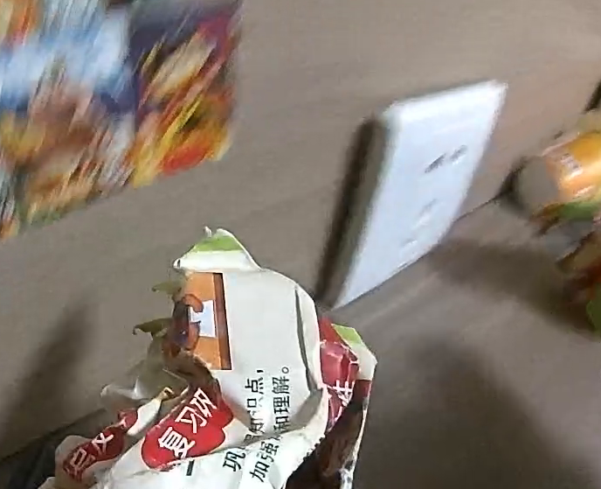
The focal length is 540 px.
Quick one: depth of the spot at <597, 147>? Answer in a sentence. Seen from the camera, the spot at <597, 147> lies at a depth of 336 millimeters.
distance from the spot at <451, 54> to the spot at <37, 420>? Answer in a sentence. In the real scene, the spot at <451, 54> and the spot at <37, 420> are separated by 221 millimeters, point to point.
I'd like to know which is nearer the camera: the spot at <451, 54> or the spot at <31, 370>. Answer in a sentence. Of the spot at <31, 370> and the spot at <451, 54>, the one nearer the lens is the spot at <31, 370>.
Depth reading at the spot at <37, 420>? Answer in a sentence. The estimated depth of the spot at <37, 420> from the camera is 167 millimeters.
How far apart are the spot at <266, 100> and the spot at <597, 147> in real space, point to point? Answer in a sentence. The spot at <266, 100> and the spot at <597, 147> sit about 286 millimeters from each other.
How far off is the spot at <457, 154> from whoever took this picture? Answer in a sentence. The camera is separated from the spot at <457, 154> by 249 millimeters.
What's the camera's distance to the spot at <266, 100>? Answer in a sentence. The z-distance from the camera to the spot at <266, 100> is 159 millimeters.
